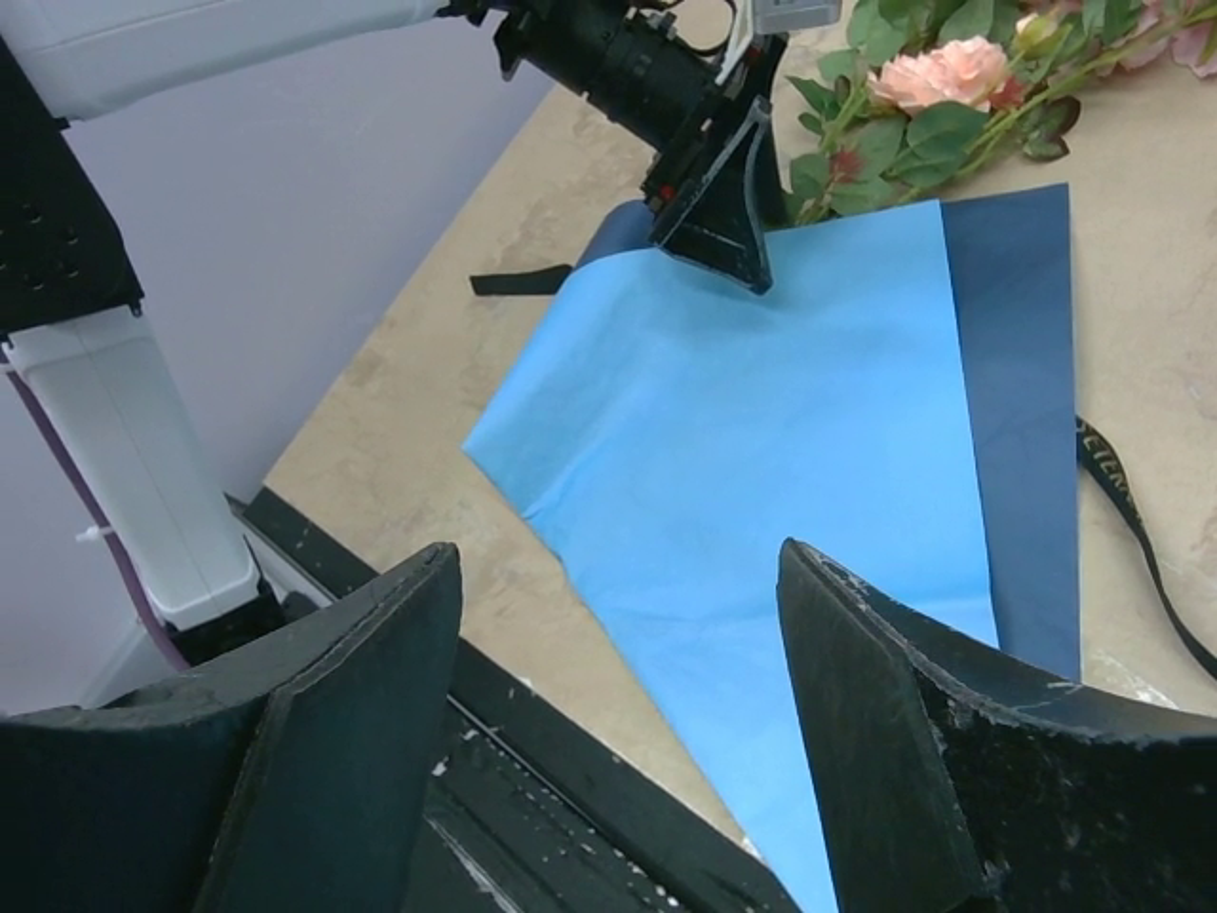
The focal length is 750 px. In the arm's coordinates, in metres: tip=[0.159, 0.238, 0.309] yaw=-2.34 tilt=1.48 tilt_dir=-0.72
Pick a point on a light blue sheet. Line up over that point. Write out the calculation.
Light blue sheet: pixel (681, 423)
Spot straight below the gripper: (903, 803)
Offset right in the picture ≈ -0.098 m
Offset up in the picture ≈ 0.255 m
Picture right, in the arm's axes = (cos(yaw), sin(yaw)) = (cos(-2.34), sin(-2.34)) = (-0.696, -0.718)
Picture up, in the arm's axes = (-sin(yaw), cos(yaw)) = (0.718, -0.696)
Move = offset right * picture right + offset up * picture up = -0.098 * (-0.696, -0.718) + 0.255 * (0.718, -0.696) = (0.251, -0.107) m
New position = tip + move = (0.159, 0.238) + (0.251, -0.107) = (0.410, 0.131) m
Length of the move = sqrt(0.251^2 + (-0.107)^2) = 0.273 m
Already lined up (within 0.02 m)? 0.273 >= 0.02, so no
